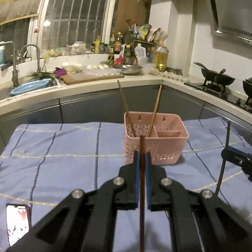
### The cloth at 54,161 and the point at 214,118: which is further from the camera?
The point at 214,118.

### Range to the pink perforated utensil basket at 156,148? Use inches. A rough figure will do.
12 inches.

### From the camera, how far is the point at 128,150? Use inches. A rough figure will do.
12 inches.

### Which is closer: the point at 208,176, the point at 215,41?
The point at 208,176.

### What is the distance between the camera and the point at 175,126? Use inches. A rough figure will do.
15 inches.

